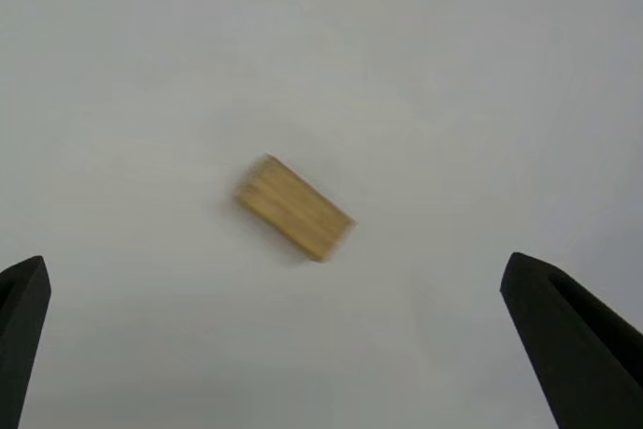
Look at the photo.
[request] From the camera, how far is the arched block? A rough figure will do. Don't use digits.
[reply] three hundred twenty-eight millimetres
[request] Looking at the arched block, how wide is it? A rough figure will do. Don't use digits.
[reply] thirty-one millimetres
[request] What's the biggest dimension of the arched block? A rough figure will do. Don't use digits.
[reply] sixty-four millimetres
